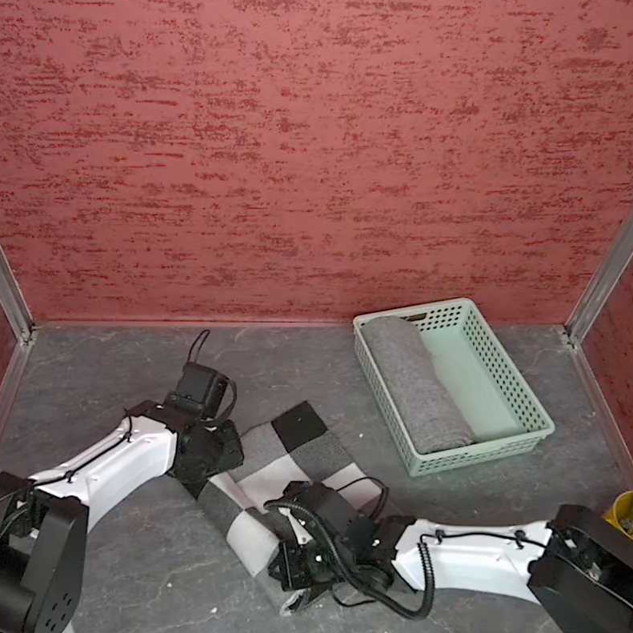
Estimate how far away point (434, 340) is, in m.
1.201
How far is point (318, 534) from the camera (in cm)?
69.0
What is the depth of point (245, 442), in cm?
103.8
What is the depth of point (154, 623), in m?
0.851
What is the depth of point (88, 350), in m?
1.194
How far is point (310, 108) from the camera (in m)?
0.892
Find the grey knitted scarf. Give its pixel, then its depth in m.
(400, 347), 1.088 m
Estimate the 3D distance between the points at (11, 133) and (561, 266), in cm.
103.0
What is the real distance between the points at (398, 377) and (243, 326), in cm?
36.8
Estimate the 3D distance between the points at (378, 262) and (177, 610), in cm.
72.1
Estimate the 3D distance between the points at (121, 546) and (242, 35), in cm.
78.4
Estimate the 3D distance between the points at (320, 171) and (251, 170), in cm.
11.6
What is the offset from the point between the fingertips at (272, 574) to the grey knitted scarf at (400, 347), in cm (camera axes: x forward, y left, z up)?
21.1, -23.9, 35.6
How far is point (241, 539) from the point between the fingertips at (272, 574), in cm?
7.0
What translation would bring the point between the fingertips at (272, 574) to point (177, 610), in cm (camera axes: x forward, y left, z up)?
-1.0, 14.3, -5.1
